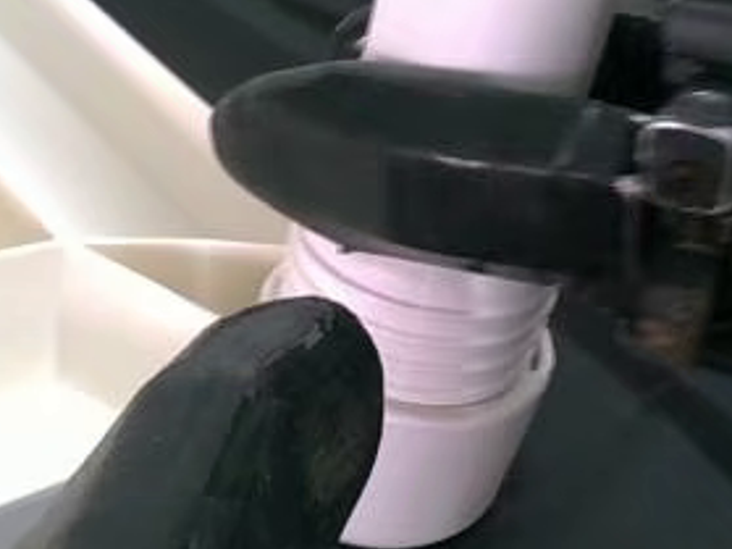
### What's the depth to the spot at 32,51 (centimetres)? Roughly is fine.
around 27 centimeters

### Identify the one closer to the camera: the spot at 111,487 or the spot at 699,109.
the spot at 111,487

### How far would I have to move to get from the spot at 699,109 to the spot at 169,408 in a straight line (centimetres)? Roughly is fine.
around 8 centimeters

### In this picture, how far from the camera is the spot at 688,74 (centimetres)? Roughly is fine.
around 13 centimeters

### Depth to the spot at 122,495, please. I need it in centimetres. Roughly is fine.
around 7 centimeters

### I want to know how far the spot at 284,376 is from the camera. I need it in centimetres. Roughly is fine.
around 8 centimeters

